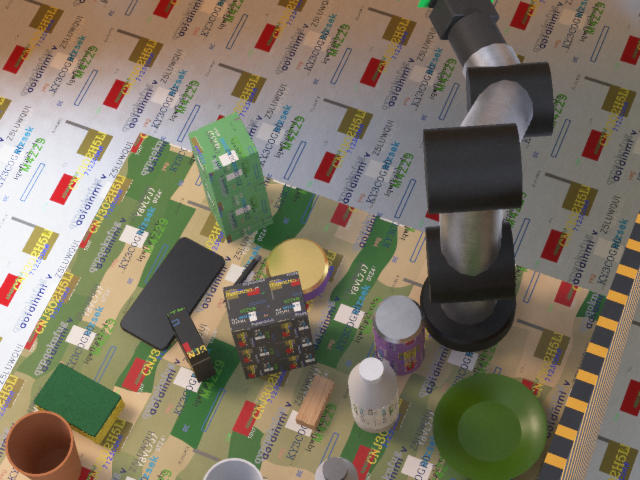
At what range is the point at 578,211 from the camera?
9.957 feet

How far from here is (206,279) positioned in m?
2.094

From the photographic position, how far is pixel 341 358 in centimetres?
203.9

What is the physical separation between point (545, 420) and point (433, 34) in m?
1.443

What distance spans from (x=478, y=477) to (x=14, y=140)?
159.8 cm

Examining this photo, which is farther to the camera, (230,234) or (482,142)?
(230,234)

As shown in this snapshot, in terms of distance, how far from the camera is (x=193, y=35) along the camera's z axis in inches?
129.11

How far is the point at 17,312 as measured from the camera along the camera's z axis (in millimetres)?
3022

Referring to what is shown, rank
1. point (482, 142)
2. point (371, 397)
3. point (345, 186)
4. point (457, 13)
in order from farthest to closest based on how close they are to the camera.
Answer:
point (345, 186), point (457, 13), point (371, 397), point (482, 142)

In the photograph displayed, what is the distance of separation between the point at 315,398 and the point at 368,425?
0.265 ft

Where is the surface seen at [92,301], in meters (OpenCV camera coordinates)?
(-0.313, 0.085, 2.100)

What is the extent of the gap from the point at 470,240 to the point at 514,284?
0.111 meters

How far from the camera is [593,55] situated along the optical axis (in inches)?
125.57

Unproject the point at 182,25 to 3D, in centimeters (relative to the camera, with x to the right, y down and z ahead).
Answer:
(-29.6, -46.2, 329.2)

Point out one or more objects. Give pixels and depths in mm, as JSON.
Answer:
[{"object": "can", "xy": [302, 261], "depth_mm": 2066}, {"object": "plate", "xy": [490, 427], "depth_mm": 1979}]

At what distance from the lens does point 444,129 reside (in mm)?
1735

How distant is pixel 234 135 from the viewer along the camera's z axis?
1.960 m

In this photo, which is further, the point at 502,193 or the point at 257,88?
the point at 257,88
